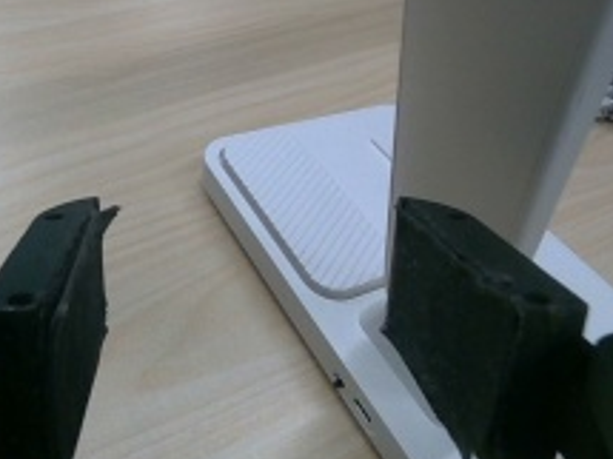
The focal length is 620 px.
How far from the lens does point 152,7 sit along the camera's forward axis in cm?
38.1

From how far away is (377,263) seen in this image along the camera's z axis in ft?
0.779

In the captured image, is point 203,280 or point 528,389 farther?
point 203,280

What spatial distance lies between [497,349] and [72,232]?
57 millimetres

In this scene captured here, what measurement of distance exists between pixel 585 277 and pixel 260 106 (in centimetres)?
16.8

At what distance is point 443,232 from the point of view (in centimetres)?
9.4

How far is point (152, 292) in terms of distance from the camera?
0.232m

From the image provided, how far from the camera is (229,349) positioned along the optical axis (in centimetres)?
22.3

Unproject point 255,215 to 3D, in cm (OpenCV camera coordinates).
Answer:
(-2.1, -0.6, 24.3)

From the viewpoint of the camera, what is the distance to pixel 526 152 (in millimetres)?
119

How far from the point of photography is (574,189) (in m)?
0.325

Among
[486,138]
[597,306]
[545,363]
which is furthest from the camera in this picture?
[597,306]

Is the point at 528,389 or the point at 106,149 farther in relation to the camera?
the point at 106,149

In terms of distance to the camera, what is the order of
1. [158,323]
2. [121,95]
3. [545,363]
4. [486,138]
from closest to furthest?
[545,363]
[486,138]
[158,323]
[121,95]

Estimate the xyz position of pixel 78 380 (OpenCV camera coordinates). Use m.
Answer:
(-0.031, 0.020, 0.080)

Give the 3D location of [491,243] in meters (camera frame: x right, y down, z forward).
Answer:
(0.025, 0.002, 0.092)

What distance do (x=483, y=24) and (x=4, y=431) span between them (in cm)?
9.8

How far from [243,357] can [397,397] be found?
0.054 m

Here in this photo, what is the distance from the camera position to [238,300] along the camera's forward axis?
238 millimetres

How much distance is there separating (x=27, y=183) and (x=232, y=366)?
0.408 feet

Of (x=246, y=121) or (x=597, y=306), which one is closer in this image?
(x=597, y=306)

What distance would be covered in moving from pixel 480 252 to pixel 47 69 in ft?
0.965

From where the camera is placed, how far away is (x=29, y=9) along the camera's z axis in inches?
13.95
